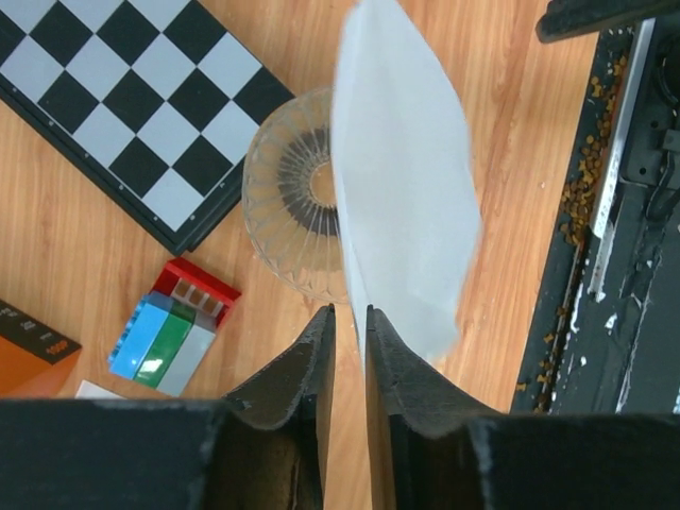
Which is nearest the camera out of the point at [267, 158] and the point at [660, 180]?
the point at [267, 158]
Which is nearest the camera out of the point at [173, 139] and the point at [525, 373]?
the point at [173, 139]
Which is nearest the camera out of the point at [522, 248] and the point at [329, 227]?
the point at [329, 227]
